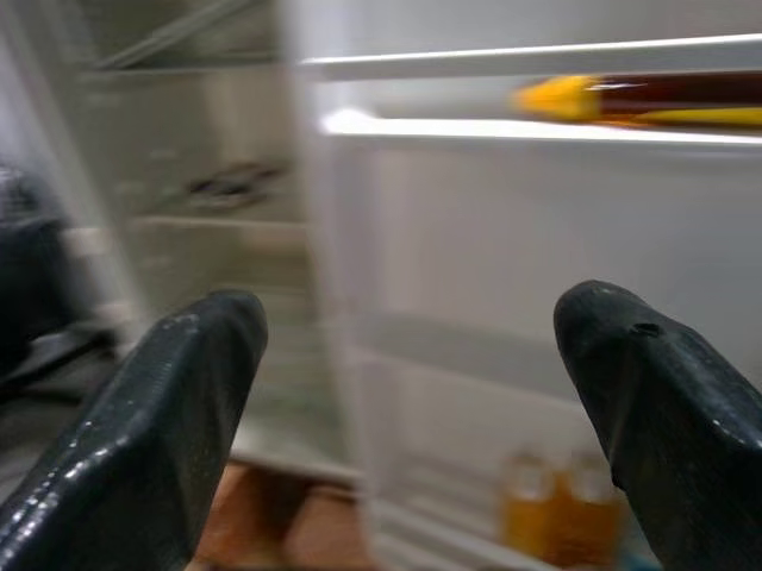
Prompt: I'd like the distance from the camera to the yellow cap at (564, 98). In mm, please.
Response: 286 mm

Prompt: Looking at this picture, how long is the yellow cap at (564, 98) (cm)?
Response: 5.2 cm

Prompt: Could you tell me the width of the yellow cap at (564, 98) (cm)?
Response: 2.3 cm

